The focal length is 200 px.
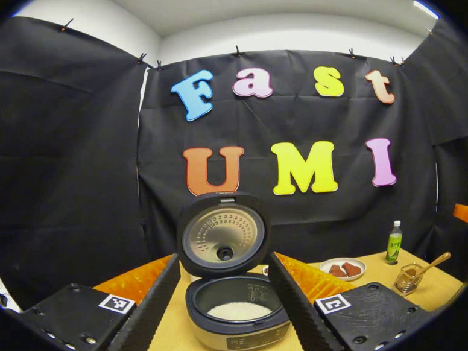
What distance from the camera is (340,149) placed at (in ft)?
3.027

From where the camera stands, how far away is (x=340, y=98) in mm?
911

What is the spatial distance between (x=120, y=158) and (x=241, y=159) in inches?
25.50

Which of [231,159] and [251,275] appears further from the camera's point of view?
[231,159]

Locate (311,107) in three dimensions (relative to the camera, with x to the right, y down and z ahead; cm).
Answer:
(43.0, -42.5, 94.4)

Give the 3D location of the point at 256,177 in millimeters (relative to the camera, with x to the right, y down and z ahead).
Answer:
(116, 12, 983)

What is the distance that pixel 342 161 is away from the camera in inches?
36.10

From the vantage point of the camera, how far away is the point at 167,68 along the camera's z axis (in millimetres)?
1043

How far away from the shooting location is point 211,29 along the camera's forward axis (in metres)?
1.468

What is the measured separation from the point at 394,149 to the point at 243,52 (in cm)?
113.6

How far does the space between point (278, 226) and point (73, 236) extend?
1012 mm

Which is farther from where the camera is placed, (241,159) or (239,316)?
(241,159)

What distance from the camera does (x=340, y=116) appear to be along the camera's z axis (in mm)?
918

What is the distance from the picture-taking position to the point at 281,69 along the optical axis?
3.142 ft

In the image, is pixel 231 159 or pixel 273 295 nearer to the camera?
pixel 273 295

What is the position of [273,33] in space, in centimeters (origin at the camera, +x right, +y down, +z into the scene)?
(37.8, -153.0, 132.9)

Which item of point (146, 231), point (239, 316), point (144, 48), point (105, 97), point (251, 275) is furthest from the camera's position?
point (144, 48)

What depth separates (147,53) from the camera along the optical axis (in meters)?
1.446

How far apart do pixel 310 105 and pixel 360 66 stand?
1.883ft

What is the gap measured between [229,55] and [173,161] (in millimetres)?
841

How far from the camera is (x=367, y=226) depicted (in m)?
0.847

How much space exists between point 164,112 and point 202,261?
3.159 ft

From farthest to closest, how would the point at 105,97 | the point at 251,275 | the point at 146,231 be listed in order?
the point at 146,231, the point at 105,97, the point at 251,275
